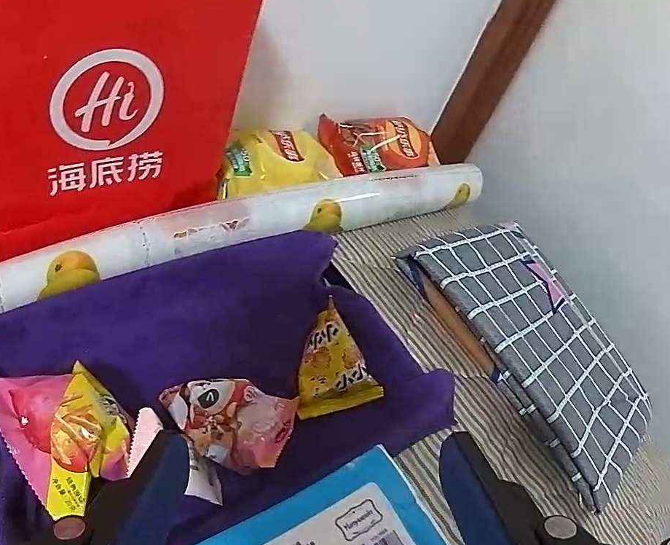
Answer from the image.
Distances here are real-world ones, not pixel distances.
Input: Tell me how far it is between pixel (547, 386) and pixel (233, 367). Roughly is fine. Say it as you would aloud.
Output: thirty centimetres
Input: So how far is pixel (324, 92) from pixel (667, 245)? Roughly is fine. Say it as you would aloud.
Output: fifty-four centimetres
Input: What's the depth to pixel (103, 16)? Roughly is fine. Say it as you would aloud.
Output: twenty-three centimetres
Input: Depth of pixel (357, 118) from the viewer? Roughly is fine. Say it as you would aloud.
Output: sixty-four centimetres
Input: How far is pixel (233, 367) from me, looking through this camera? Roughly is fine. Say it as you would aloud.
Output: thirty-four centimetres
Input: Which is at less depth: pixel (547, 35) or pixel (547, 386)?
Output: pixel (547, 386)
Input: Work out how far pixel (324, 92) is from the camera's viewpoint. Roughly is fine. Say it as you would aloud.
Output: fifty-six centimetres
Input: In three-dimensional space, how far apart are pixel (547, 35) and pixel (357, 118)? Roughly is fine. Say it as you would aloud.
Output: thirty-five centimetres
